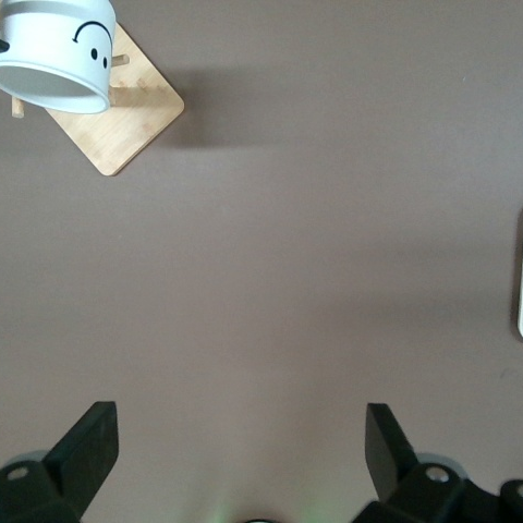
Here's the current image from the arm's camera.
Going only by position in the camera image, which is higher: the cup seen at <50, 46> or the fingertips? The cup seen at <50, 46> is higher in the camera image.
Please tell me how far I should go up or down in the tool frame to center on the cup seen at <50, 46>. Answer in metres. Move 0.217 m up.
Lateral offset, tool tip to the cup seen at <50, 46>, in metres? 0.158 m to the left.
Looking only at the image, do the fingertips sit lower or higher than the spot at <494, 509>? In the image, the fingertips appear higher than the spot at <494, 509>.
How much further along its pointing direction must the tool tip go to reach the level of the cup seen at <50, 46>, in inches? The cup seen at <50, 46>: 7.0 in.
